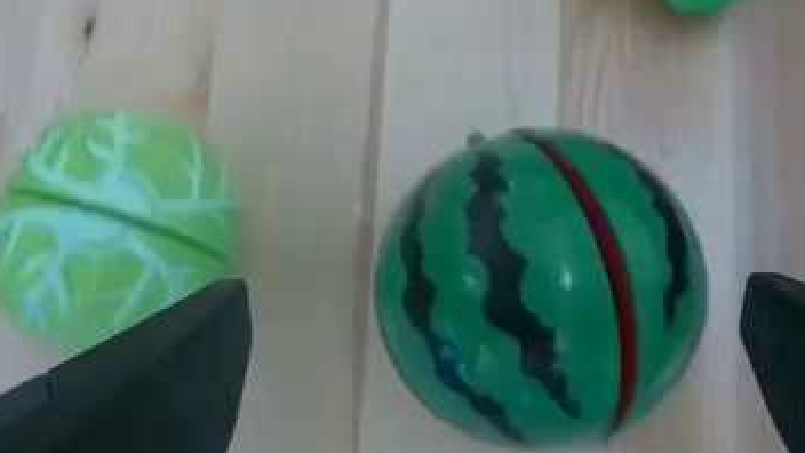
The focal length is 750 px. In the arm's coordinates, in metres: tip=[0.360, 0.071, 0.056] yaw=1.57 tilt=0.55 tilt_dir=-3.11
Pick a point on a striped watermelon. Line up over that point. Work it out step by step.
Striped watermelon: at (540, 271)
Spot straight below the gripper: (495, 303)
Gap right in the image ≈ 0.008 m
Gap up in the image ≈ 0.005 m
Image right, in the arm's axes = (cos(yaw), sin(yaw)) = (cos(1.57), sin(1.57)) = (0.001, 1.000)
Image up, in the arm's axes = (-sin(yaw), cos(yaw)) = (-1.000, 0.001)
Move = gap right × image right + gap up × image up = 0.008 × (0.001, 1.000) + 0.005 × (-1.000, 0.001) = (-0.005, 0.008) m
Target = tip + move = (0.360, 0.071) + (-0.005, 0.008) = (0.355, 0.079) m
Distance to move = √((-0.005)² + 0.008²) = 0.009 m
Lined up already (within 0.02 m)? 0.009 < 0.02, so yes
